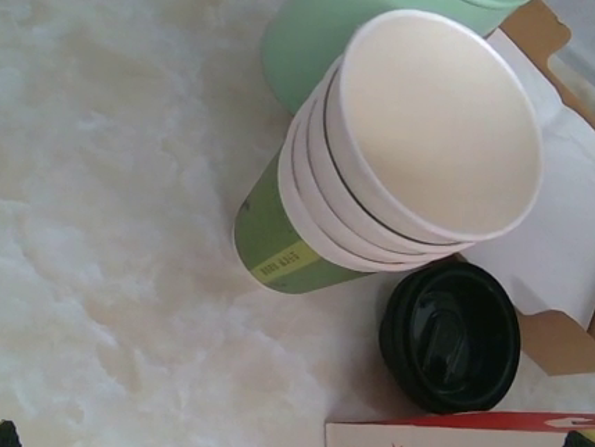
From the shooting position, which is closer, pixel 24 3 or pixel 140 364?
pixel 140 364

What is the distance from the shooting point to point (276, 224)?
238 mm

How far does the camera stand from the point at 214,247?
30.9 centimetres

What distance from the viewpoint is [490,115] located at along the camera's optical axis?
222mm

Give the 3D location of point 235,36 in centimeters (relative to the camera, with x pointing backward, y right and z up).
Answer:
(-36.2, -4.1, 12.2)

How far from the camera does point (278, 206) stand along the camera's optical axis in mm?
229

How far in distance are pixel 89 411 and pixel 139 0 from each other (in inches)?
9.56

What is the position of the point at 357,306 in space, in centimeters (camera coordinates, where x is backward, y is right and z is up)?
(-33.5, 3.7, -5.1)

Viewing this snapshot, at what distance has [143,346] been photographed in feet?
0.90

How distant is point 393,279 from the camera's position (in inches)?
13.89

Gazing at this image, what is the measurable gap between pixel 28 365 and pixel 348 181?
0.18 meters

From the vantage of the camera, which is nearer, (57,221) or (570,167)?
(57,221)

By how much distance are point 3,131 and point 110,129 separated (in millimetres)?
54

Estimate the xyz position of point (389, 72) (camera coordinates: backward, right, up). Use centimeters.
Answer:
(-22.2, 3.6, 6.0)

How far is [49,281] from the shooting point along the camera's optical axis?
0.27m

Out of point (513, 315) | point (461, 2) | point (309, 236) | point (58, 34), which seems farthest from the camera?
point (513, 315)

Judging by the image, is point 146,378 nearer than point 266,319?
Yes

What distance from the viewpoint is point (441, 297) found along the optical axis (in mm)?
333

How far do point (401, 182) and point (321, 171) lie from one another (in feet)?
0.29

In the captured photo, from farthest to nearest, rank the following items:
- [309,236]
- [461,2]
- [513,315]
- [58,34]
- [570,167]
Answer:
[570,167], [513,315], [58,34], [461,2], [309,236]

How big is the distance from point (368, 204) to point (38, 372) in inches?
7.00

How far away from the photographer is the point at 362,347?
0.33m

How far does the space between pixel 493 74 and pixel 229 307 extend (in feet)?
0.58
